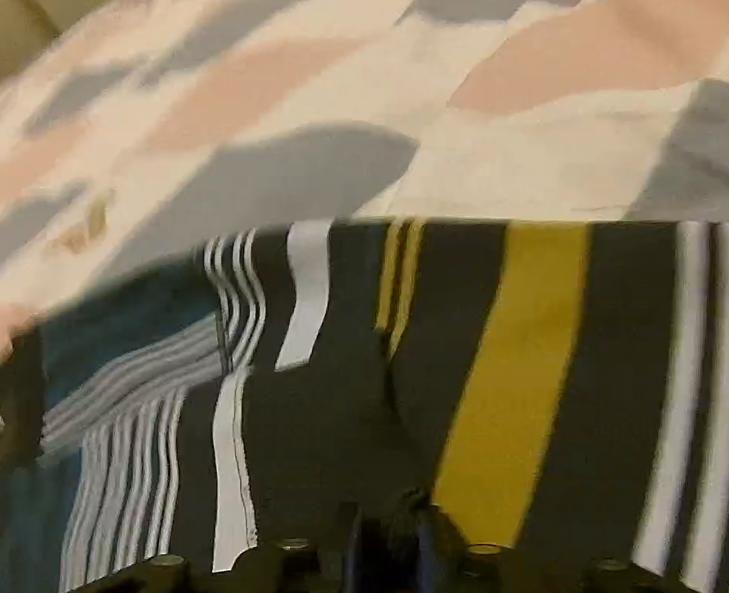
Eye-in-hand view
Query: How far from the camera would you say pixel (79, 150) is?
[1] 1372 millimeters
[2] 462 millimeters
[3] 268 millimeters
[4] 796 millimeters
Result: [2]
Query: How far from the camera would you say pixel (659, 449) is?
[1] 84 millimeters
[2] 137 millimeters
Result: [2]
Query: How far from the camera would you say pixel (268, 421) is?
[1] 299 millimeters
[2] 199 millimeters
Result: [2]
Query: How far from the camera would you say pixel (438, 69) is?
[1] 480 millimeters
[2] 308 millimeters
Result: [2]
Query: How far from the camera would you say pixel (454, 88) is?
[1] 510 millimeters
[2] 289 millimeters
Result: [2]
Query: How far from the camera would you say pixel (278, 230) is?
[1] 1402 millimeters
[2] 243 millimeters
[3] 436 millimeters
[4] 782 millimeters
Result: [2]
